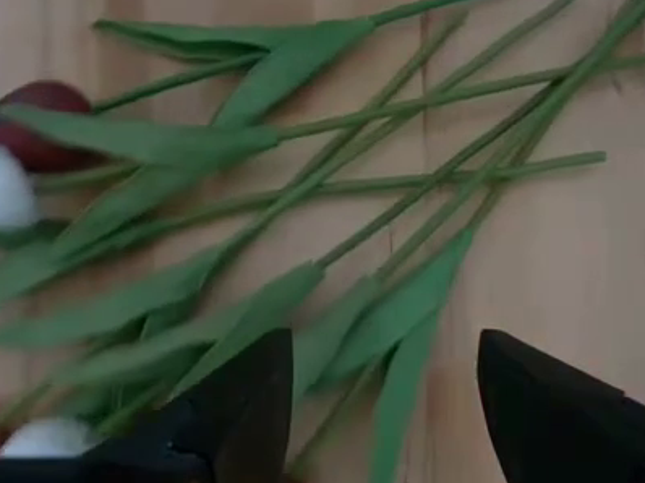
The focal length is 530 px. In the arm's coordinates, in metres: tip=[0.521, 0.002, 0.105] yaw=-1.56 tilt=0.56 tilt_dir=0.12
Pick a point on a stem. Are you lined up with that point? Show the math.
Stem: at (423, 7)
Going straight down, the gripper lands at: (390, 365)
Gap right in the image ~ 0.017 m
Gap up in the image ~ 0.144 m
Image right, in the arm's axes = (cos(yaw), sin(yaw)) = (cos(-1.56), sin(-1.56)) = (0.011, -1.000)
Image up, in the arm's axes = (-sin(yaw), cos(yaw)) = (1.000, 0.011)
Move = gap right * image right + gap up * image up = 0.017 * (0.011, -1.000) + 0.144 * (1.000, 0.011) = (0.144, -0.015) m
Target = tip + move = (0.521, 0.002) + (0.144, -0.015) = (0.665, -0.013) m
Distance to move = sqrt(0.144**2 + (-0.015)**2) = 0.145 m
Lined up (within 0.02 m)? 0.145 >= 0.02, so no
